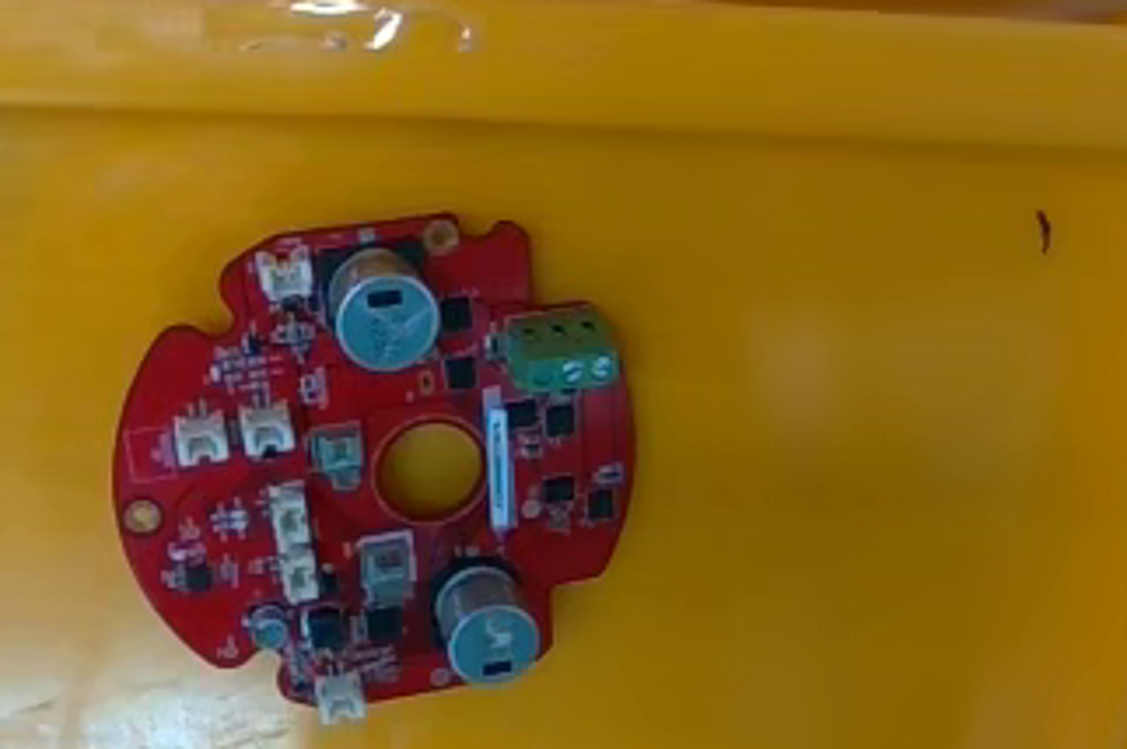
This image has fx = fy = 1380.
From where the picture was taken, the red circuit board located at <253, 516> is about 23.8 cm away.
